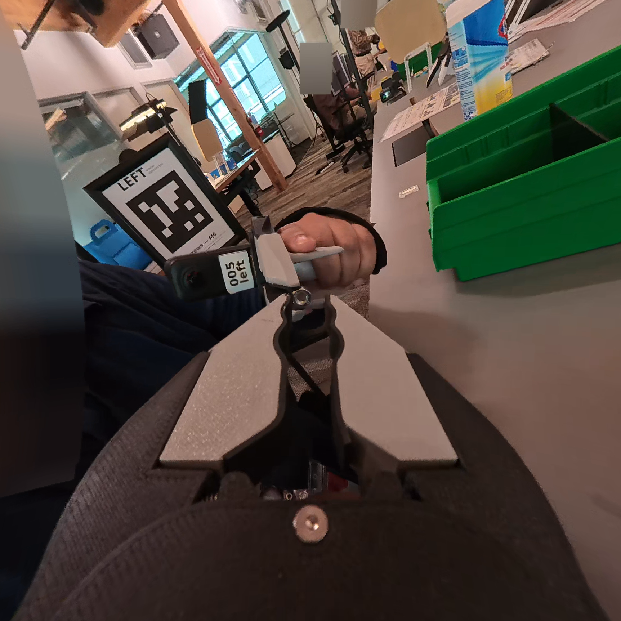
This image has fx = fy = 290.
camera depth of point column 456, row 72: 57.3 centimetres
point column 409, row 333 range from camera: 31.4 centimetres
point column 409, row 333 → point column 178, row 470 length: 28.8 centimetres
point column 430, row 548 observed depth: 4.5 centimetres
distance from point column 60, row 75 to point column 430, row 548: 554.9 centimetres
point column 178, row 470 depth estimate: 6.0 centimetres
point column 485, row 357 observed depth: 25.1 centimetres
